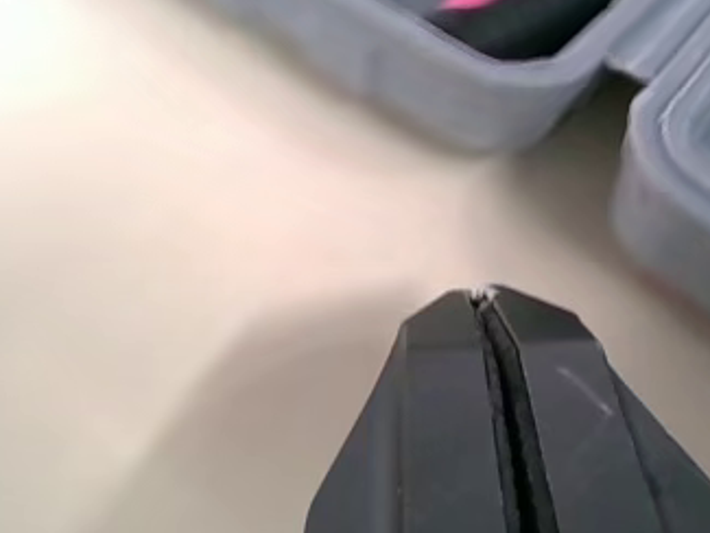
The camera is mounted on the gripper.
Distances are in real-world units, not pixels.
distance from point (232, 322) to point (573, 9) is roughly 0.069 meters
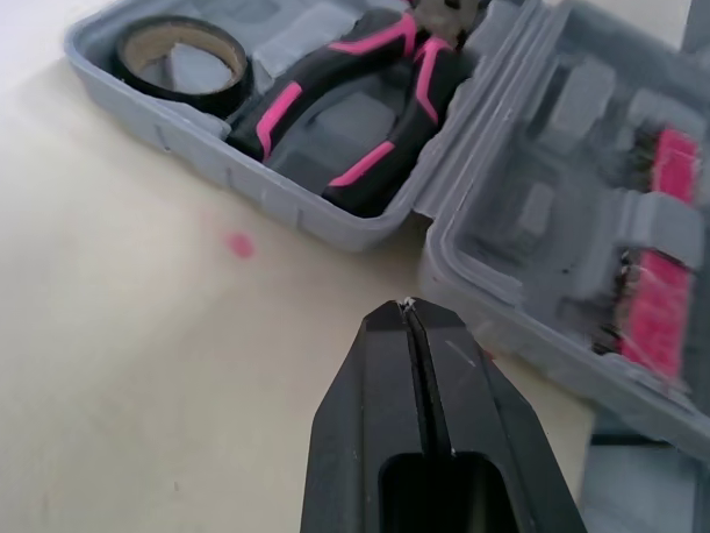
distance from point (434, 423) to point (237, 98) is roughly 0.128 meters
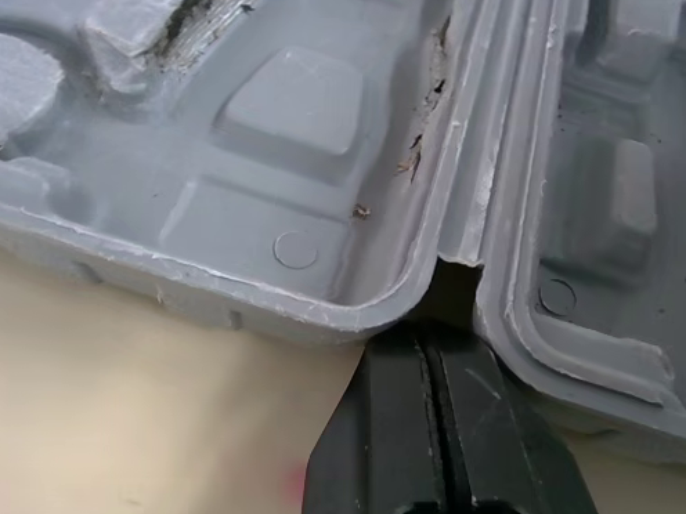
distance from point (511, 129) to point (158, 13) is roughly 0.074 meters
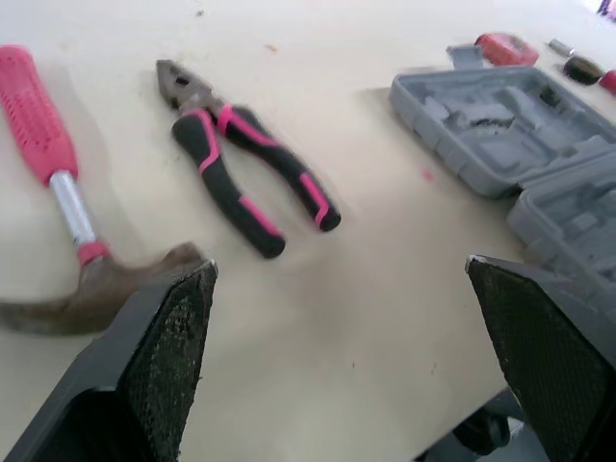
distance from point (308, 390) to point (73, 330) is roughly 0.086 meters
